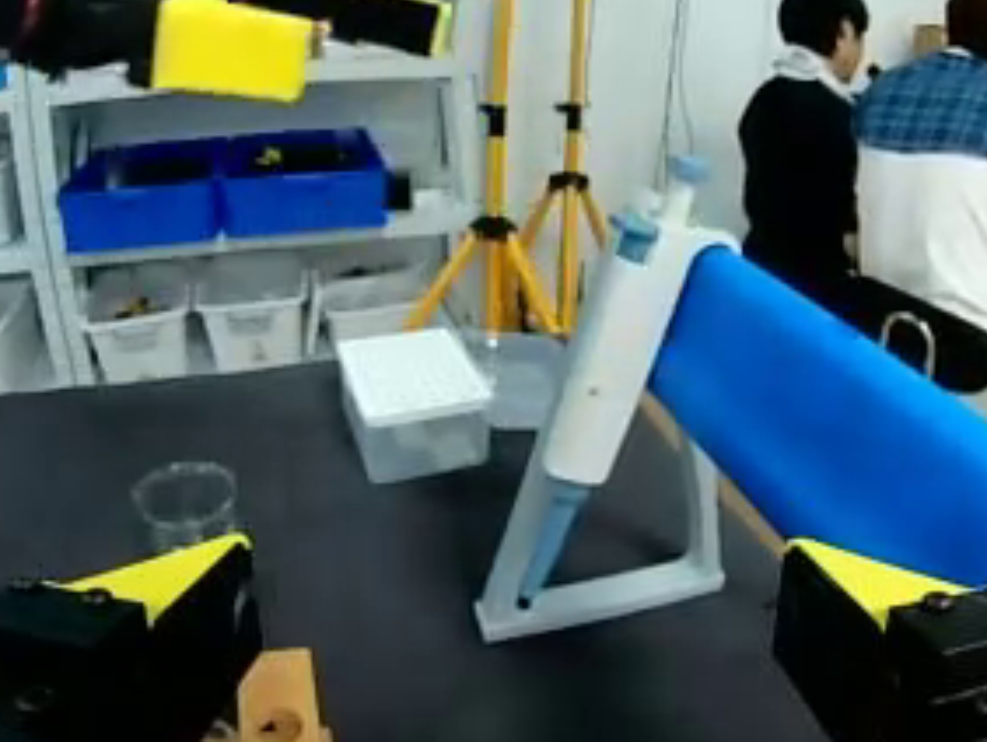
which is deeper the pipette or the white box the white box
teleop here, will the white box fit between the pads at 5.1 centimetres open? no
